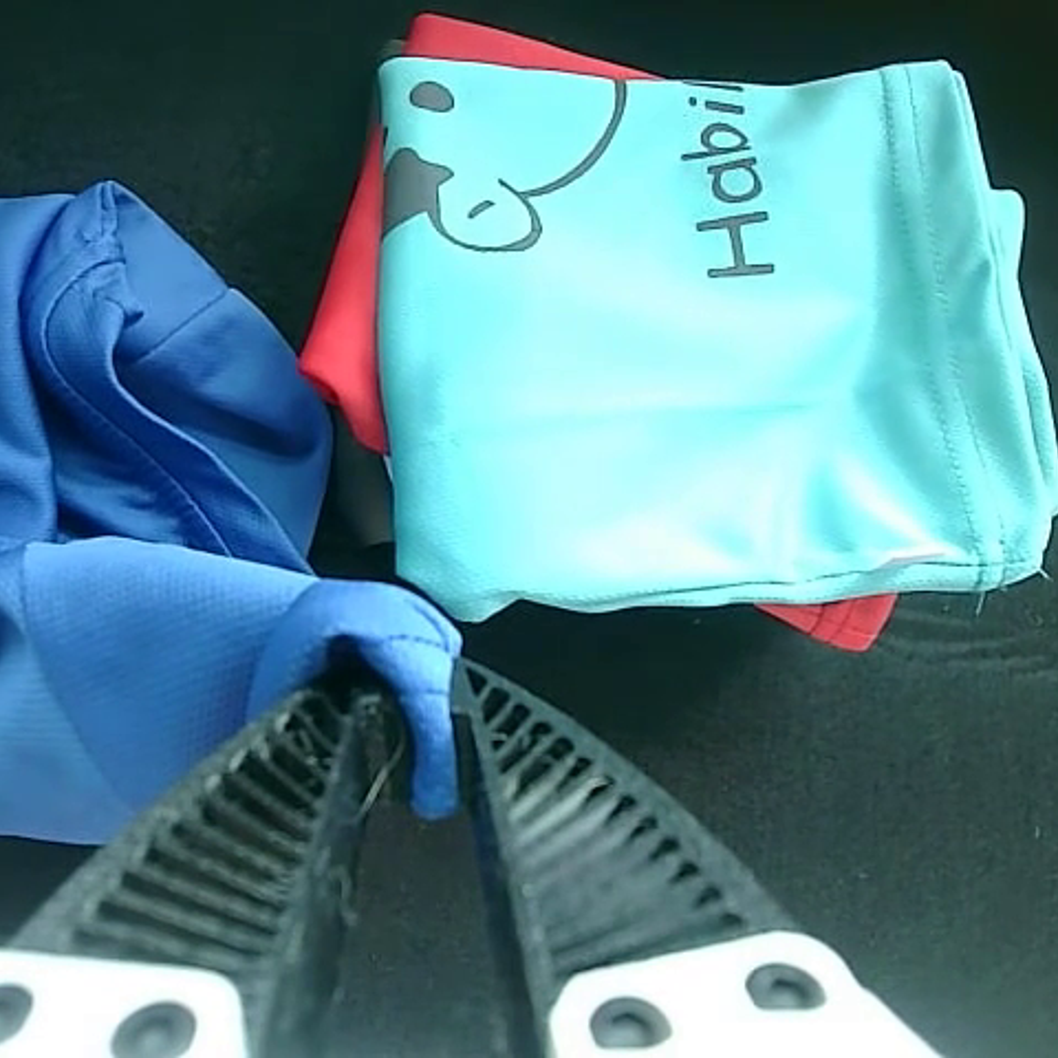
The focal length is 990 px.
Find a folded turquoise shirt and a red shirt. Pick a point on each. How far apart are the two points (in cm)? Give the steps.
Folded turquoise shirt: pixel (691, 329), depth ~ 25.2 cm
Red shirt: pixel (340, 353), depth ~ 24.2 cm
Gap across the image ~ 8.8 cm
Depth gap = 25.2 - 24.2 = 1.0 cm
Total distance = sqrt(gap across the image**2 + depth gap**2) = sqrt(8.8**2 + 1.0**2) = 8.9 cm
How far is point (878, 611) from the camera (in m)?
0.271
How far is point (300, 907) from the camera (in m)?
0.091
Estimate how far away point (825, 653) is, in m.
0.325
